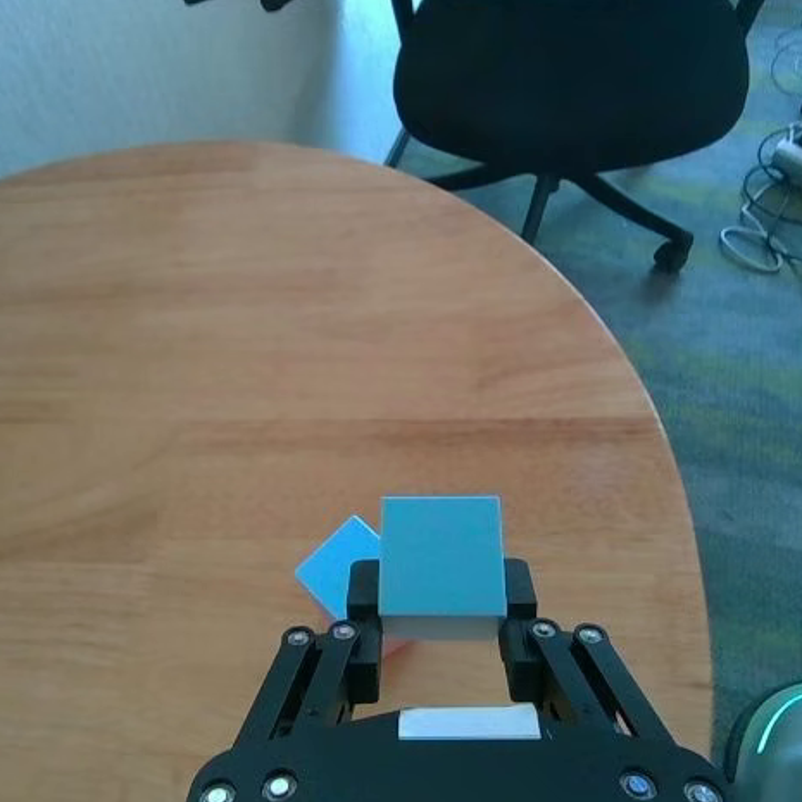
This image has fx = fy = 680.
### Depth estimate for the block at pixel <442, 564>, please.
16.4 cm.

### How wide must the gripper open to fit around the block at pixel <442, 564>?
3.0 cm.

